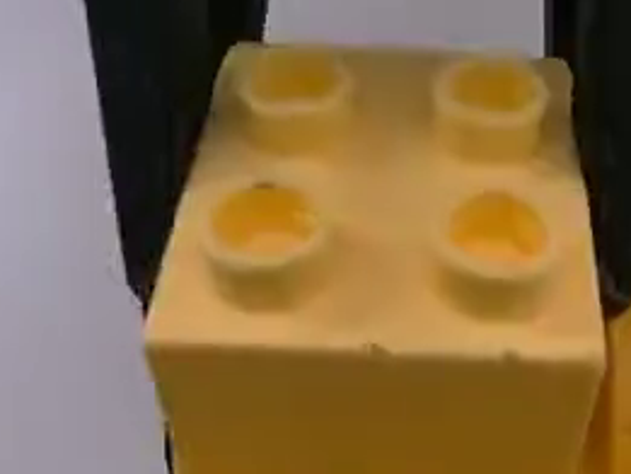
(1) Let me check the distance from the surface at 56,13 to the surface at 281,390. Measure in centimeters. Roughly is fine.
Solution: Around 17 centimeters, point to point.
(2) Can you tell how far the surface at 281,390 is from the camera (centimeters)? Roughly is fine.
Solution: It's 7 centimeters away.
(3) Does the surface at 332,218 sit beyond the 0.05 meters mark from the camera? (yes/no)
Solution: Yes.
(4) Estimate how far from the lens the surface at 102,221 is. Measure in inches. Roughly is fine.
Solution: Roughly 7 inches from the viewpoint.
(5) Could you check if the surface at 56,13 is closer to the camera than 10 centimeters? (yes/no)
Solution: No.
